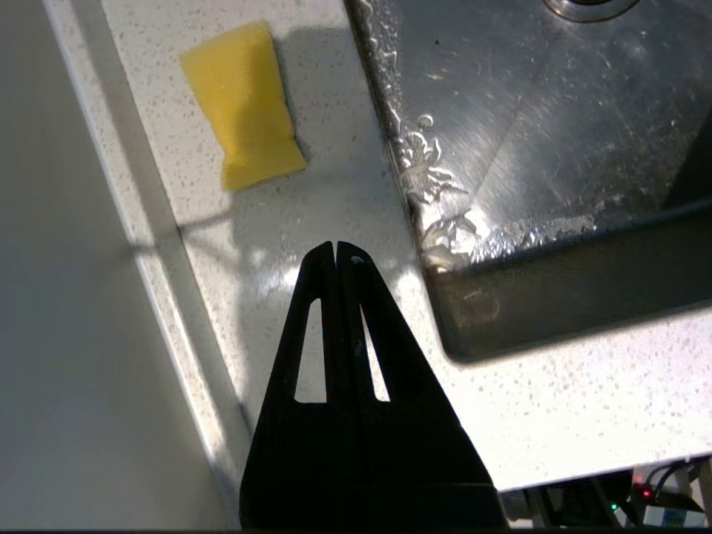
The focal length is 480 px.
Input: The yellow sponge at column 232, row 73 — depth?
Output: approximately 12.0 inches
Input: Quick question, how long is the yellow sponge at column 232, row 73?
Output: approximately 3.8 inches
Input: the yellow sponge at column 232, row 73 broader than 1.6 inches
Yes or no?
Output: yes
